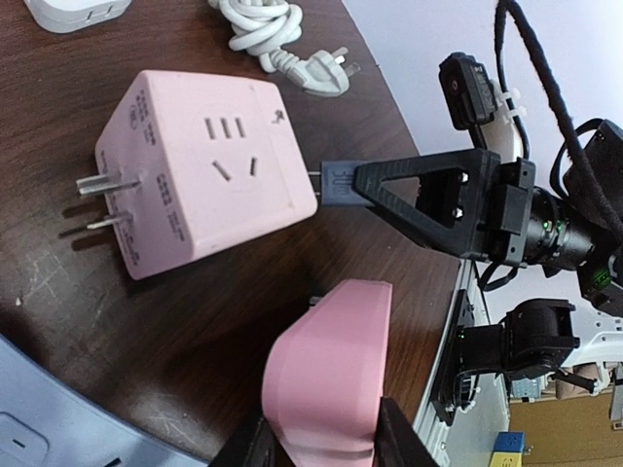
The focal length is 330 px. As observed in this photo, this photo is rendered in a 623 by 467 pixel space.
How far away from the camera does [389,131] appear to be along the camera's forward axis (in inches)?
14.41

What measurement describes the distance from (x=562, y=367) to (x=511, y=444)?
373 millimetres

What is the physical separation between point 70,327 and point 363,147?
27.7cm

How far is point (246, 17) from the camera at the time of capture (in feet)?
0.553

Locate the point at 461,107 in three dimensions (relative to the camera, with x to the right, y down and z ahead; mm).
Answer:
(99, -95, 202)

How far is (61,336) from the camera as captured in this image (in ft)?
0.297

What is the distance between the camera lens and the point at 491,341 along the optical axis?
34.8cm

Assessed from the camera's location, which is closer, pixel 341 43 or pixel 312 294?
pixel 312 294

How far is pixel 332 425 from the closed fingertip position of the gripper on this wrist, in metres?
0.021

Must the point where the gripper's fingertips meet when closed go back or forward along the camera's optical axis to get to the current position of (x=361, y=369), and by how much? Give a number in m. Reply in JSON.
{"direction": "back", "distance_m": 0.017}

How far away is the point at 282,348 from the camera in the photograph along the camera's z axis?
82 millimetres

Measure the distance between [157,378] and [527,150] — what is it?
25.5 centimetres

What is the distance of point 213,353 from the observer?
14.1cm

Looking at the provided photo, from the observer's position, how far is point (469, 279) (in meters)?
0.510

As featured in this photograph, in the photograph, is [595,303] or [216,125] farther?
[595,303]

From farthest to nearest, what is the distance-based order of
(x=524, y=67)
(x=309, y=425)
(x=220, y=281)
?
(x=524, y=67) > (x=220, y=281) > (x=309, y=425)

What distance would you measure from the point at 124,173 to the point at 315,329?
0.082 m

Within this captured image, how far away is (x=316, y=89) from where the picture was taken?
0.674 ft

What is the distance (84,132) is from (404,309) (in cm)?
28.4

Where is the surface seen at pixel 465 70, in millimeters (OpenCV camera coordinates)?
(98, -116, 185)

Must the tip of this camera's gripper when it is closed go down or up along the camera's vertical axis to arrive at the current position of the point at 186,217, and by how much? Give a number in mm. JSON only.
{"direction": "up", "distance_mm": 60}

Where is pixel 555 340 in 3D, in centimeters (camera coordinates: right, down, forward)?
(25.2, 10.4, 27.9)

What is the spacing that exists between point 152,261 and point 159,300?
0.113 ft

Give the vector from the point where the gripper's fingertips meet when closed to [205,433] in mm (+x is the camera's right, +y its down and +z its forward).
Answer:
(-53, 34, 33)

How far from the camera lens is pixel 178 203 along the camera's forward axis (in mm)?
81

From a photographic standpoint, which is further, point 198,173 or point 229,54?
point 229,54

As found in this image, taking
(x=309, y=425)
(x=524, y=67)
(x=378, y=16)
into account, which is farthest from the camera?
(x=378, y=16)
